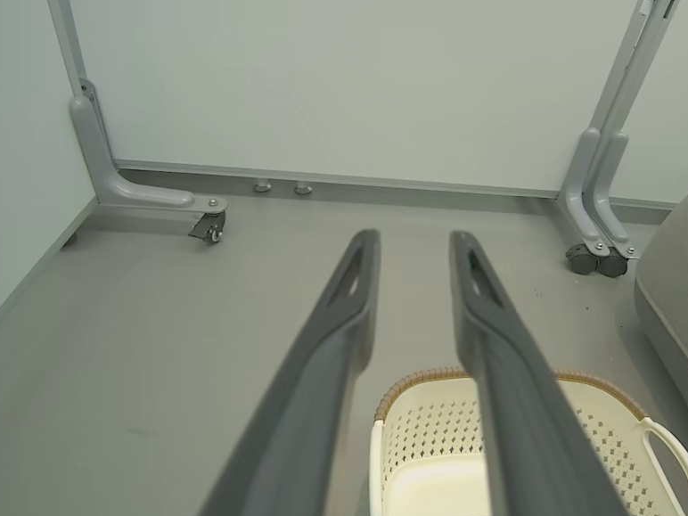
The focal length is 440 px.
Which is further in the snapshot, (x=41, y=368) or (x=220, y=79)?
(x=220, y=79)

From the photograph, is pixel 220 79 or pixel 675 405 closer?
pixel 675 405

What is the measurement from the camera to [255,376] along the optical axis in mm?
638

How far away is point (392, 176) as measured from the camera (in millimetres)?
900

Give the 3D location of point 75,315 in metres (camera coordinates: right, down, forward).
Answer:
(-0.395, 0.083, 0.704)

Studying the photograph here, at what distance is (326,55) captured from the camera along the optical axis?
0.74 meters

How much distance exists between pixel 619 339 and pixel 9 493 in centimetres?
85.8

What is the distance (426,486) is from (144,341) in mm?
433

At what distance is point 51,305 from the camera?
0.71 meters

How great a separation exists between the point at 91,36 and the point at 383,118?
50.5 centimetres

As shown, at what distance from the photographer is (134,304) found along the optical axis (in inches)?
28.43

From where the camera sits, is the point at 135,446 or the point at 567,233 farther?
the point at 567,233

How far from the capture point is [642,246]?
2.887 ft

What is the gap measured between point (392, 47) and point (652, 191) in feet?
2.23

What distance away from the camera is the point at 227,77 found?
0.77 m

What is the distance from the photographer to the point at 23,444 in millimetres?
561

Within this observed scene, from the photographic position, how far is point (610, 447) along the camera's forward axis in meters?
0.46

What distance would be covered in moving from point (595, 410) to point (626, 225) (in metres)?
0.67

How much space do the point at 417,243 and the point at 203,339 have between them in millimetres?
426

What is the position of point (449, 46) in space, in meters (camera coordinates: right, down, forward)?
(0.186, -0.375, 0.729)

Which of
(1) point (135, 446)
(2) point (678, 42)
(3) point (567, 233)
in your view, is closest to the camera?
(1) point (135, 446)

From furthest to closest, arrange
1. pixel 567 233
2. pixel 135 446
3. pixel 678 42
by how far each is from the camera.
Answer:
pixel 567 233 → pixel 678 42 → pixel 135 446

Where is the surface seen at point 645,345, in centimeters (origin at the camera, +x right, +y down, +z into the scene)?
(51.4, 15.2, 69.6)
